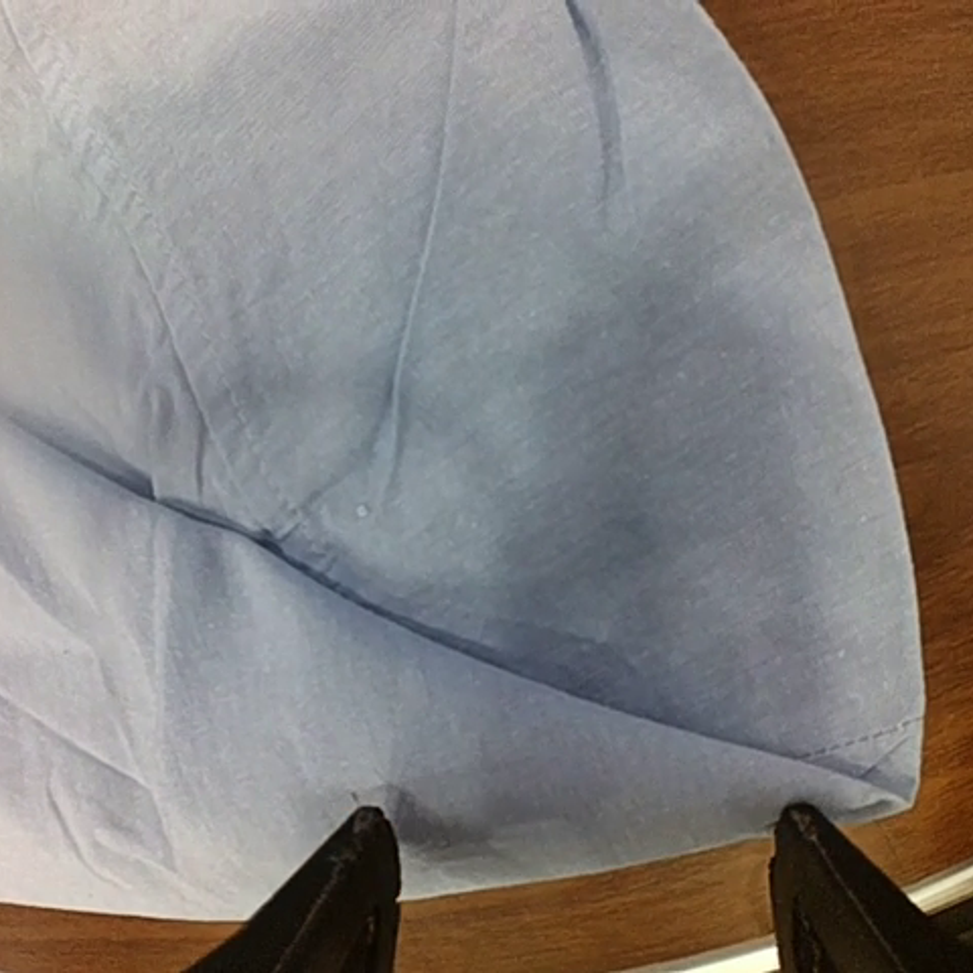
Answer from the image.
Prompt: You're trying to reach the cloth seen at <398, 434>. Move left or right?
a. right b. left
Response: b

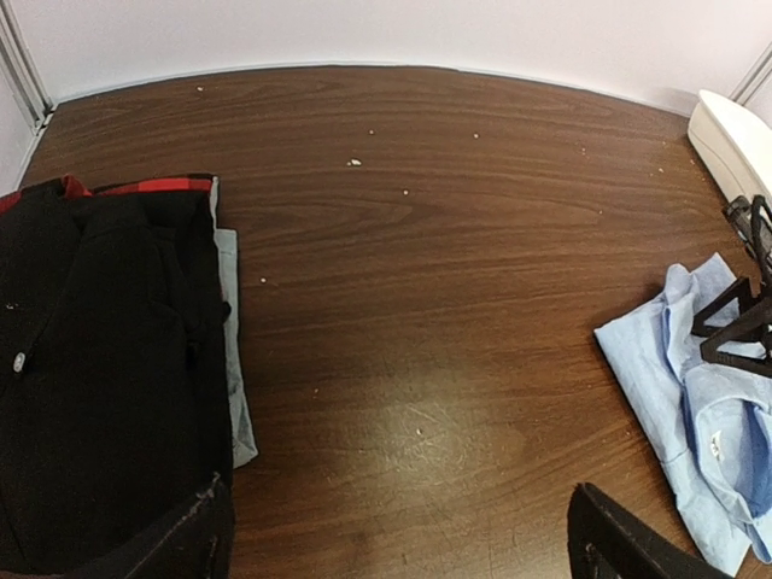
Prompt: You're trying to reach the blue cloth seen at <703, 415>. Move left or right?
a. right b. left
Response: a

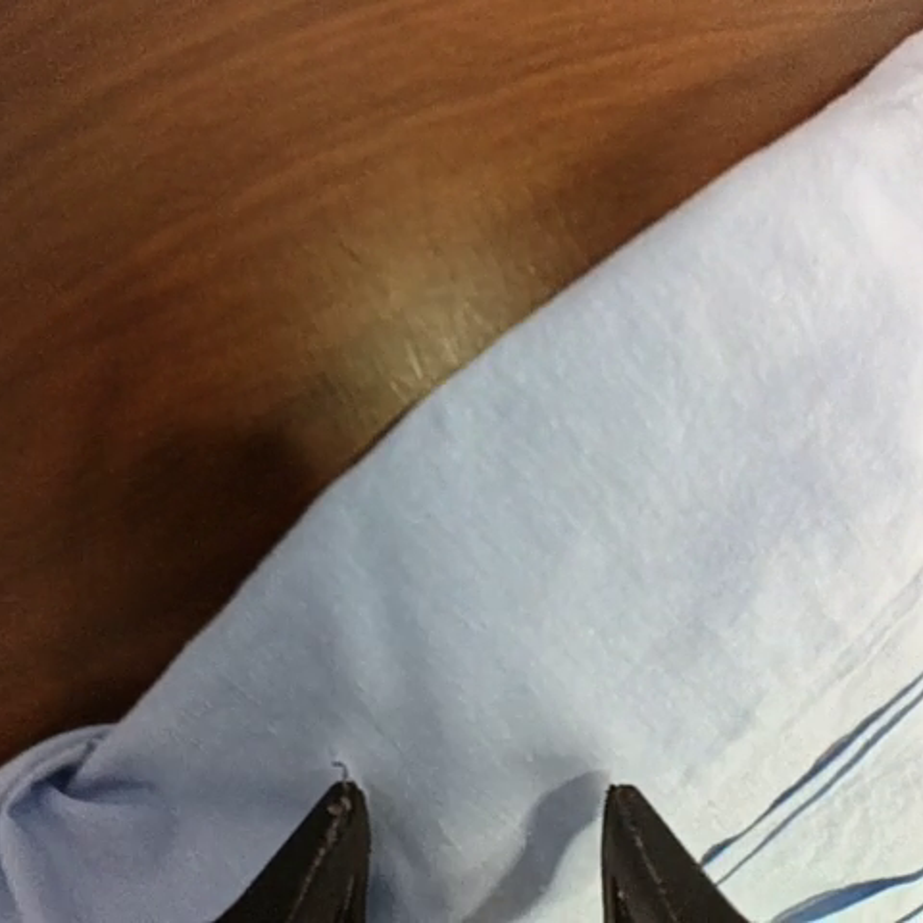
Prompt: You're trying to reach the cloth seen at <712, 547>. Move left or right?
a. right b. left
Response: a

